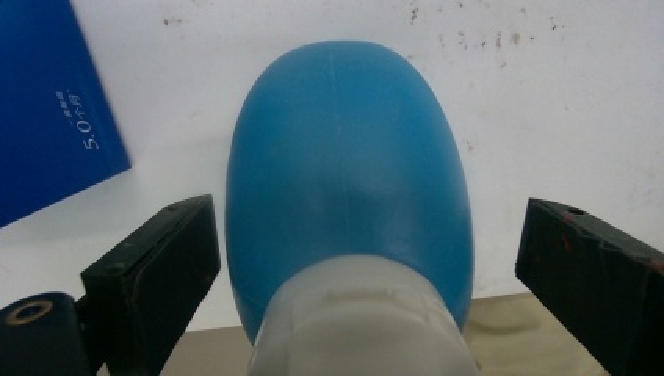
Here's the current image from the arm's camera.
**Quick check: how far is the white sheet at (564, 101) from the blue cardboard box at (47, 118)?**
~289 mm

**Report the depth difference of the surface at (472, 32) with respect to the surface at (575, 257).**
~120 mm

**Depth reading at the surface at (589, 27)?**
~197 mm

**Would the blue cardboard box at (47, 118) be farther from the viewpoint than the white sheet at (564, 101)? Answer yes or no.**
No

